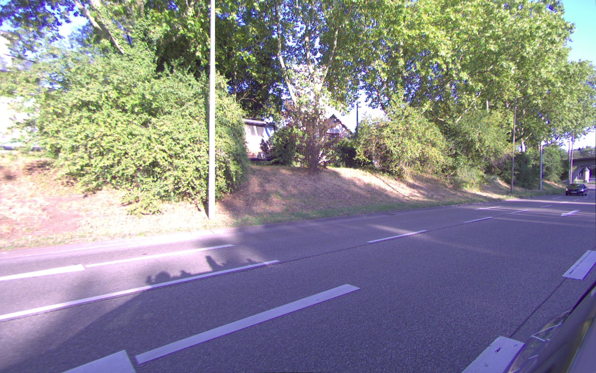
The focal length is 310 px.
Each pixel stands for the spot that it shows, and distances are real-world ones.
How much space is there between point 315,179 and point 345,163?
39.0 feet

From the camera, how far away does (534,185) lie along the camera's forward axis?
4240cm

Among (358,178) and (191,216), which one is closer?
(191,216)

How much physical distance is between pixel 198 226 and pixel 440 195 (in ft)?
64.7

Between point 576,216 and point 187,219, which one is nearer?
point 187,219

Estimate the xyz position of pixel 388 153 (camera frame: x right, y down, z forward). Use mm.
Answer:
(7641, -2277, 24924)

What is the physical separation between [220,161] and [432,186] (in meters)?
19.5

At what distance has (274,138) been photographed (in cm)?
2280

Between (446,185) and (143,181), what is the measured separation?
1030 inches

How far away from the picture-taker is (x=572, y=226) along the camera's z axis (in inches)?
402

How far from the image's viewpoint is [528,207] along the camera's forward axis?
17.7 metres

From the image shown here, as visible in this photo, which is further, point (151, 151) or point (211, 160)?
point (211, 160)

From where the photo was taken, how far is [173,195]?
1195cm

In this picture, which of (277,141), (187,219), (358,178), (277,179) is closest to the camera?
(187,219)

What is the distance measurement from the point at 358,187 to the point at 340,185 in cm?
161

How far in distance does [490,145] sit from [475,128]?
195cm

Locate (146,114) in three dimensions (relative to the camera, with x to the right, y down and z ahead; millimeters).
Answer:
(-5605, -2492, 11742)

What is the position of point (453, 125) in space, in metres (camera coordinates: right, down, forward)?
(16.54, -5.76, 31.96)

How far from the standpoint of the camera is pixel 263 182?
53.4 ft

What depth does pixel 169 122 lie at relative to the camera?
1058 cm

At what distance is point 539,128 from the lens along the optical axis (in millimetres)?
40933

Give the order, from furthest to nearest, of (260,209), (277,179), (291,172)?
1. (291,172)
2. (277,179)
3. (260,209)

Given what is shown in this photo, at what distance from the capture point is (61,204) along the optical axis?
389 inches
